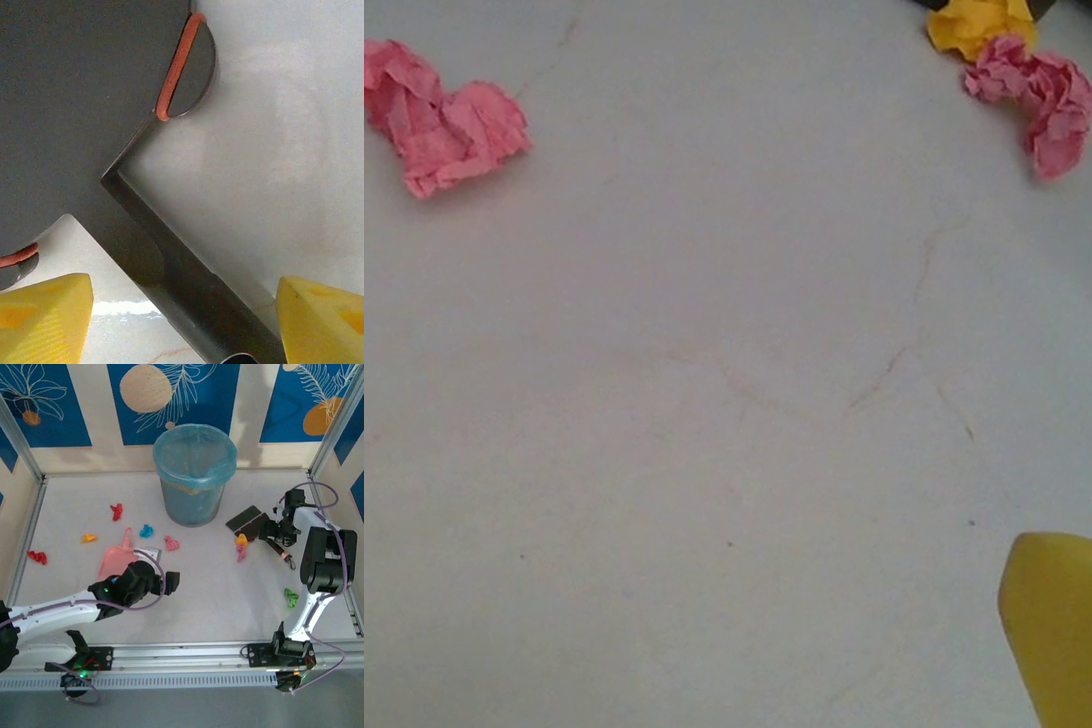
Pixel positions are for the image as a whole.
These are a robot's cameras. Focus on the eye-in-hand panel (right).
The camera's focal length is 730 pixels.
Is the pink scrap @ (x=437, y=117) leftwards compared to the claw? Yes.
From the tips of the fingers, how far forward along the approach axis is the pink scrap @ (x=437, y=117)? Roughly 16 centimeters.
